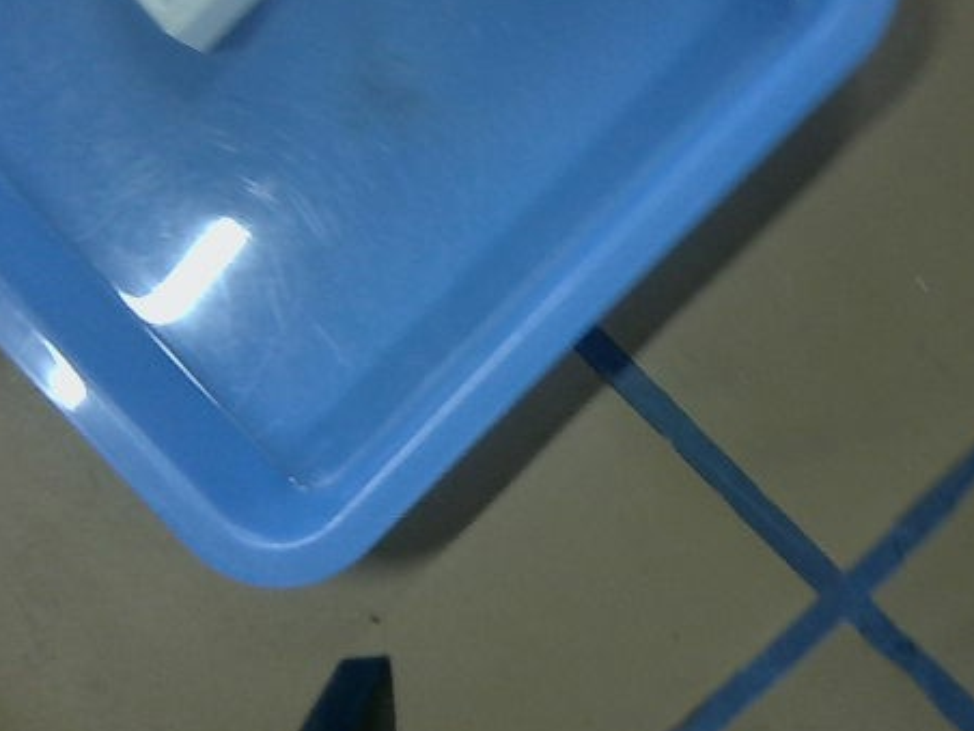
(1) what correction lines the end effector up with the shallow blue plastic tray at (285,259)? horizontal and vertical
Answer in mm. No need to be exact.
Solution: 117 to the left / 57 up
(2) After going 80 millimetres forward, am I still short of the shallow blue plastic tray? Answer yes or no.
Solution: Yes.
